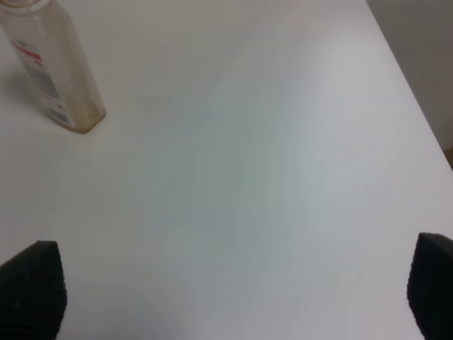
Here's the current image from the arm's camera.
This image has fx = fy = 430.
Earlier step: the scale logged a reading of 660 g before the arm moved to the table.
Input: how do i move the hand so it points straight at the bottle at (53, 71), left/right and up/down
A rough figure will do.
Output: Move 147 millimeters left and 15 millimeters up to align with the bottle at (53, 71).
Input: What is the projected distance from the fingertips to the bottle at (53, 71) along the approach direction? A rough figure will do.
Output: The bottle at (53, 71) is 266 millimeters ahead.
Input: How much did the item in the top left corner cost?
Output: The photo doesn't show its price, so I can't tell.
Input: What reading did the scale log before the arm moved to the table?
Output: The scale logged 660 g.
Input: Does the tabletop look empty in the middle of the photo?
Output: Yes, the middle of the tabletop is clear.
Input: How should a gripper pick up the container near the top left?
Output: Grip it gently around the middle of its body and keep it upright so that nothing spills if it's open.
